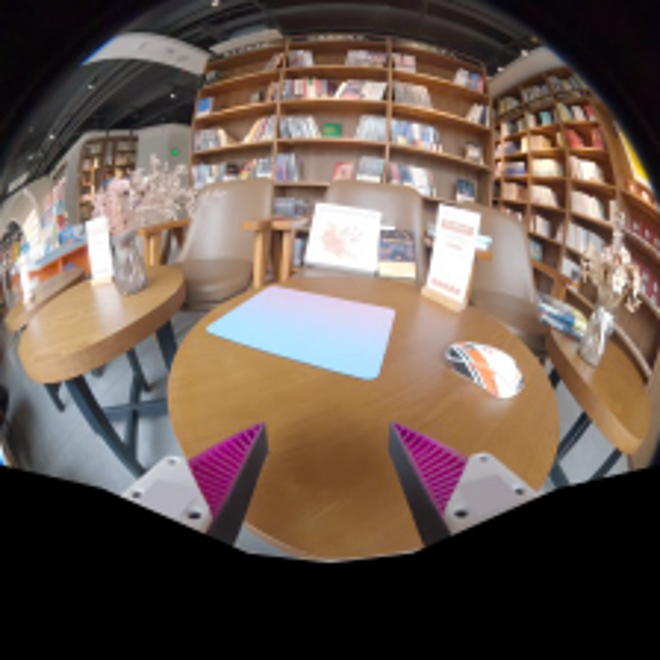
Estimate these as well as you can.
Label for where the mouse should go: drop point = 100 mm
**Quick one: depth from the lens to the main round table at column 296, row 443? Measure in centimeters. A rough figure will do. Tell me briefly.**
Maybe 22 cm.

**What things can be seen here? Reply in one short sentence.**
I can see bookshelves, chairs, tables, vases of dried flowers, a mat, a computer mouse, signs and a gripper.

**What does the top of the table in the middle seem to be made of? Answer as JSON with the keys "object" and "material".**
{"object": "table top", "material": "wood"}

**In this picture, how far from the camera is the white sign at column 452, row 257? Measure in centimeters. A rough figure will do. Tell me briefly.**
It's about 49 cm away.

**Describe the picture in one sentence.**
A gripper with two pink-and-black fingers reaches over a round table in a room lined with full bookshelves, with chairs and smaller tables around it.

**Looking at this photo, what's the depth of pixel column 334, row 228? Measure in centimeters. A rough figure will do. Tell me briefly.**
Estimated at 103 cm.

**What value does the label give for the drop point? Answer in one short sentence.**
The drop point is labelled 100 mm.

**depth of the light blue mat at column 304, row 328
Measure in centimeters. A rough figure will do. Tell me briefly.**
Approximately 40 cm.

